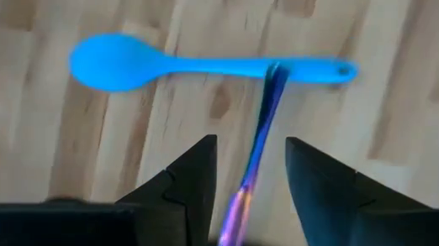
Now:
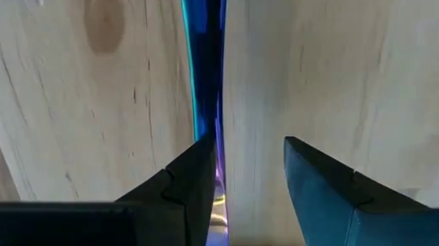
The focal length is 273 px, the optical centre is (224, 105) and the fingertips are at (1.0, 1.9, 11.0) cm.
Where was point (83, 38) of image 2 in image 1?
[208, 110]
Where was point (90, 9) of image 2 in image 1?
[215, 100]
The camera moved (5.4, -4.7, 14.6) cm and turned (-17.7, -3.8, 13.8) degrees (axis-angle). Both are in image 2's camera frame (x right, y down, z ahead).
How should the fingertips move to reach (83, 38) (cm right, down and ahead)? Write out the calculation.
Same point in image 1: (208, 110)
Lens distortion: small
Corrected for the turn = (208, 110) rotated by (17.7, 3.8, -13.8) degrees = (217, 26)
Disparity in x = 217 − 83 = 134 px
Pixels from centre = 217 − 224 = -7 px
Depth = (focal length × move right − pixels from centre × move ahead) / disparity = (273 × 5.4 − (-7) × 14.6) / 134 = (1474.2 − (-102.2)) / 134 = 1576.4 / 134 = 11.8 cm
Right of the camera = (x − centre x) × depth / focal length = (83 − 224) × 11.8 / 273 = -6.1 cm
Down from the camera = (y − centre y) × depth / focal length = (38 − 105) × 11.8 / 273 = -2.9 cm
Offset = (right, down, depth) − fingertips = (-6.1, -2.9, 11.8) − (1.0, 1.9, 11.0) = (-7.1, -4.8, 0.8) cm
Is that point where the fingertips would close? no
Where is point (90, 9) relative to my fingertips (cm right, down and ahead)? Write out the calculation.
Same point in image 1: (215, 100)
Lens distortion: small
Corrected for the turn = (215, 100) rotated by (17.7, 3.8, -13.8) degrees = (222, 13)
Disparity in x = 222 − 90 = 132 px
Pixels from centre = 222 − 224 = -2 px
Depth = (focal length × move right − pixels from centre × move ahead) / disparity = (273 × 5.4 − (-2) × 14.6) / 132 = (1474.2 − (-29.2)) / 132 = 1503.4 / 132 = 11.4 cm
Right of the camera = (x − centre x) × depth / focal length = (90 − 224) × 11.4 / 273 = -5.6 cm
Down from the camera = (y − centre y) × depth / focal length = (9 − 105) × 11.4 / 273 = -4.0 cm
Offset = (right, down, depth) − fingertips = (-5.6, -4.0, 11.4) − (1.0, 1.9, 11.0) = (-6.6, -5.9, 0.4) cm
Is that point where the fingertips would close? no
